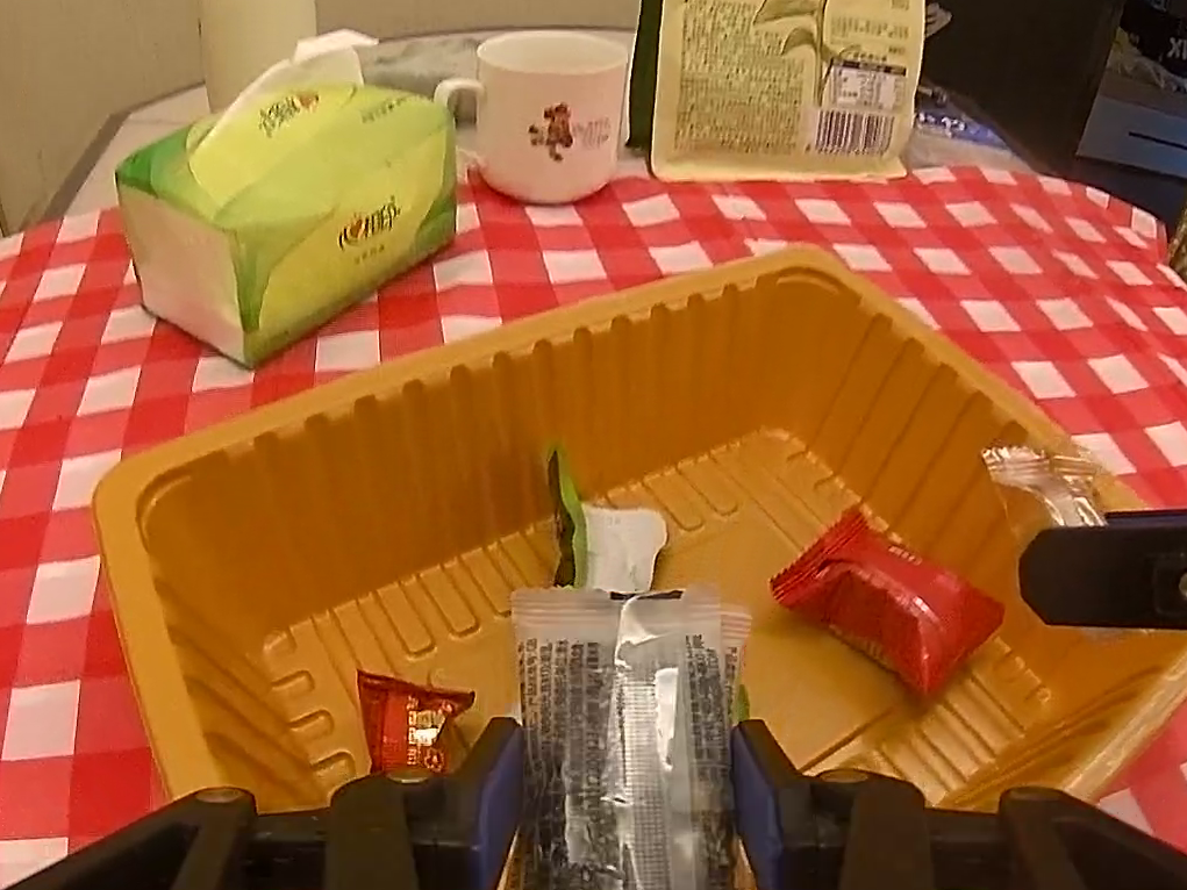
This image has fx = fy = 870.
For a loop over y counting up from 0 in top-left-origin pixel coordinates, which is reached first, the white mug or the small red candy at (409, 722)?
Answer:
The white mug
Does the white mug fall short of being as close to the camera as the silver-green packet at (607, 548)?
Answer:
Yes
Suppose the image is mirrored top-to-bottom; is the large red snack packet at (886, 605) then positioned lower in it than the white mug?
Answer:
No
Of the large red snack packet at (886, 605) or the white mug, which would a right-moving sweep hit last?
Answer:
The large red snack packet
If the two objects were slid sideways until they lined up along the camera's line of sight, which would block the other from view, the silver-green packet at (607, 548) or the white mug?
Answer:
The silver-green packet
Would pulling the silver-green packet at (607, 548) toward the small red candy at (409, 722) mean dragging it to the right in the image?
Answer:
No
